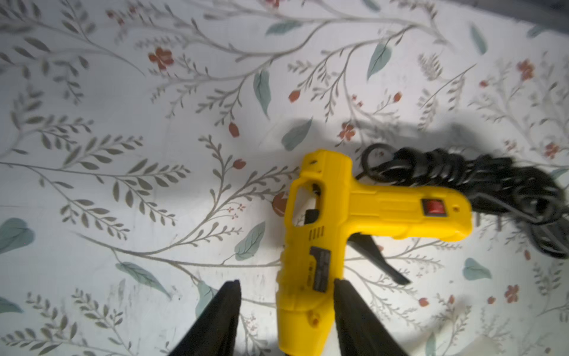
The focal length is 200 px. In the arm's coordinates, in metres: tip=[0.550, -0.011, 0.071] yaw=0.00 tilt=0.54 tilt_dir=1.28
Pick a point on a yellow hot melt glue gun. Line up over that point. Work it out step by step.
Yellow hot melt glue gun: pixel (320, 216)
Where the gripper would land: (278, 273)
Gap right in the image ~ 0.025 m
Gap up in the image ~ 0.029 m
Image right, in the arm's axes = (cos(yaw), sin(yaw)) = (cos(0.00), sin(0.00)) = (1.000, 0.000)
Image up, in the arm's axes = (-sin(yaw), cos(yaw)) = (0.000, 1.000)
Move = gap right * image right + gap up * image up = 0.025 * (1.000, 0.000) + 0.029 * (0.000, 1.000) = (0.025, 0.029) m
Goal = tip + move = (0.550, -0.011) + (0.025, 0.029) = (0.575, 0.018) m
Length of the move = sqrt(0.025**2 + 0.029**2) = 0.038 m
Lined up before the move (within 0.02 m)? 0.038 >= 0.02, so no
